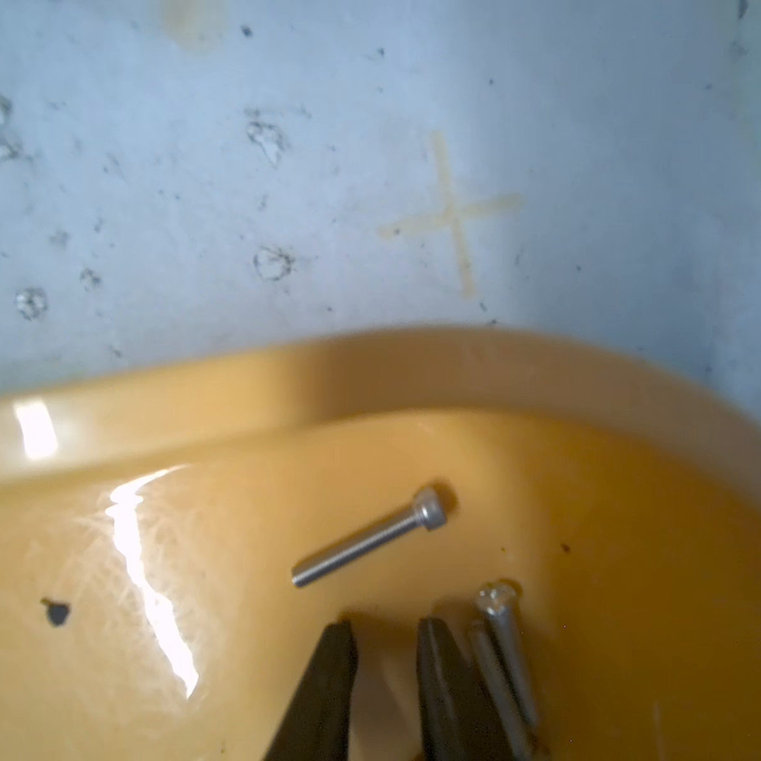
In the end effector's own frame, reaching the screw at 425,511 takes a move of 0.011 m to the right, 0.024 m up and 0.011 m forward.
